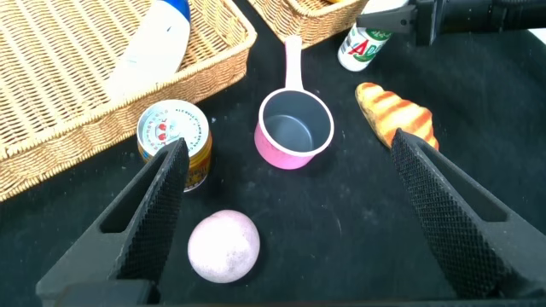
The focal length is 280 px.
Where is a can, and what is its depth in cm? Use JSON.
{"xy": [173, 119], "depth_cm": 24.5}
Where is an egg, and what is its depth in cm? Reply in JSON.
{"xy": [224, 238], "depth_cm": 25.0}
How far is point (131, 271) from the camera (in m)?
0.07
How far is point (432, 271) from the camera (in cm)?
33.2
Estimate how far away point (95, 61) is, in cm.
33.4
